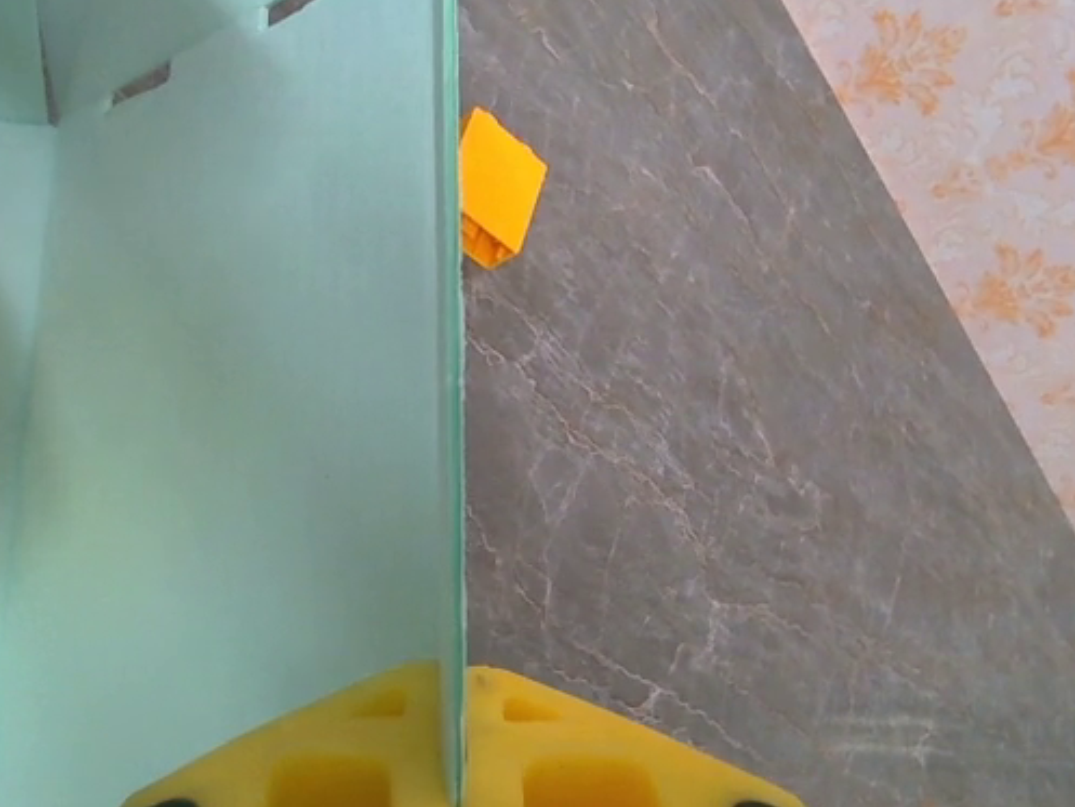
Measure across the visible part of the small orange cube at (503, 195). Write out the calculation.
True span: about 4.4 cm
Edge pixels: (503, 126), (503, 262)
Apparent span = 262 - 126 = 136 px
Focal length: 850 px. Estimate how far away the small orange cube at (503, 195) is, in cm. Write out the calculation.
Distance = focal length * true span / apparent span = 850 * 4.4 / 136 = 27.5 cm
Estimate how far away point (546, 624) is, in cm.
25.1
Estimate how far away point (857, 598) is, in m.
0.356
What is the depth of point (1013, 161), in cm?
43.4
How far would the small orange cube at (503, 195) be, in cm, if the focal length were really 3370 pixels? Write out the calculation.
Distance = focal length * true span / apparent span = 3370 * 4.4 / 136 = 109.0 cm
